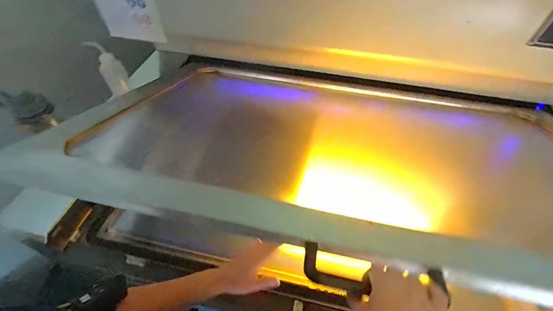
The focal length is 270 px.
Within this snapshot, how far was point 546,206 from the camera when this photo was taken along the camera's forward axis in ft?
4.44

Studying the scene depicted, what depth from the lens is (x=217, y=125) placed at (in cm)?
112.2

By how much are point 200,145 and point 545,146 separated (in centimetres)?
169.2

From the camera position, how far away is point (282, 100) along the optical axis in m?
1.15

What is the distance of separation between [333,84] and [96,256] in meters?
1.00

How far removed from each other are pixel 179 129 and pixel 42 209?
48.4 cm

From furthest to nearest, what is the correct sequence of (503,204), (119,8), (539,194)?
(503,204) → (539,194) → (119,8)

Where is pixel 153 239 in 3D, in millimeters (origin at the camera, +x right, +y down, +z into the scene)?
(-335, 230, 740)

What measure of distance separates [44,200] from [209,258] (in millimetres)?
548

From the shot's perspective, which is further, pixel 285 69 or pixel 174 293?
pixel 285 69

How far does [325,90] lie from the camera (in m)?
1.14

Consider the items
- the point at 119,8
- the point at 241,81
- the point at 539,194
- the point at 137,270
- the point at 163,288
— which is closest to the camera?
the point at 163,288

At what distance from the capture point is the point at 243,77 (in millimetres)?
1112

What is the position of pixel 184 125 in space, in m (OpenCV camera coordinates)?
(-0.361, -0.119, 1.064)

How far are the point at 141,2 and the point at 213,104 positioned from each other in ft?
1.31

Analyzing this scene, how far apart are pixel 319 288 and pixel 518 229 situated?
141.5 centimetres

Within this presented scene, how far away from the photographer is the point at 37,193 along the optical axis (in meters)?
0.78

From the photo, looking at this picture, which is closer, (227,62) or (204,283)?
(204,283)

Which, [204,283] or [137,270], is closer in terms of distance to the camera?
[204,283]

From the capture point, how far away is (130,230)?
2.448 ft

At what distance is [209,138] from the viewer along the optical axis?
1.13 m

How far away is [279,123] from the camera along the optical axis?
117.6 centimetres

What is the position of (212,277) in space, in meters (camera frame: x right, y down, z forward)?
(-0.126, 0.241, 0.535)
